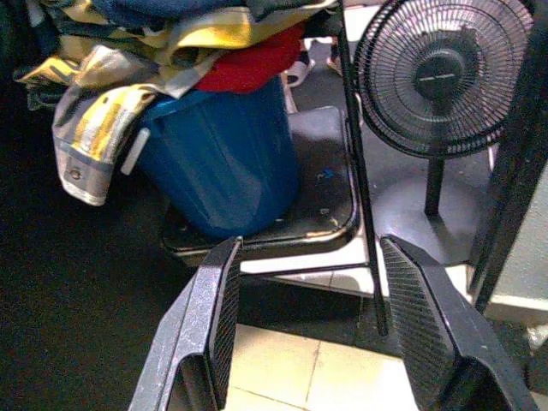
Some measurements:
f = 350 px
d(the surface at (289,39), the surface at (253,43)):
62 mm
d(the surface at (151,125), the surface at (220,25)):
144 mm
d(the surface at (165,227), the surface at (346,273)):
464 mm
